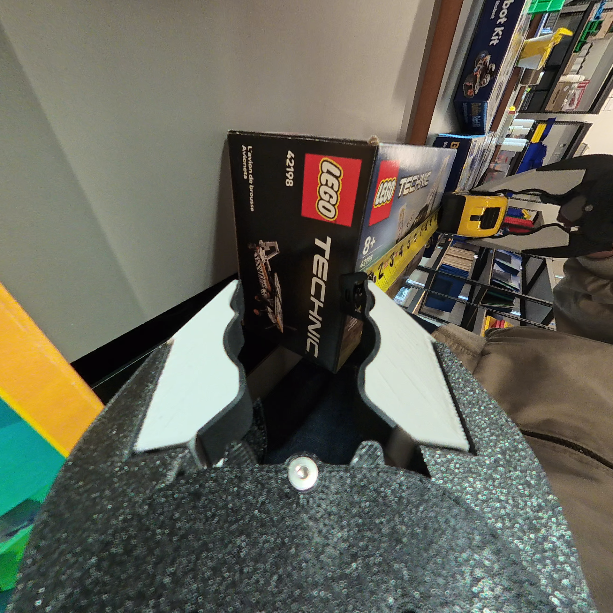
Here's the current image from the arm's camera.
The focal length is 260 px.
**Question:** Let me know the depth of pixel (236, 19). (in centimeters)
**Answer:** 12.9 centimeters

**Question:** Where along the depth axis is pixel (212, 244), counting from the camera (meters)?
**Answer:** 0.164 meters

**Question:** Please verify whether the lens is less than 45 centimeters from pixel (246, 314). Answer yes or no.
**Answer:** yes

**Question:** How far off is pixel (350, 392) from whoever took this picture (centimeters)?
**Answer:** 28.9 centimeters

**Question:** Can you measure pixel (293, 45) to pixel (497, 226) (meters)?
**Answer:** 0.291 meters

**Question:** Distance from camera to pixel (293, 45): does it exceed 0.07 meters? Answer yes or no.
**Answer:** yes

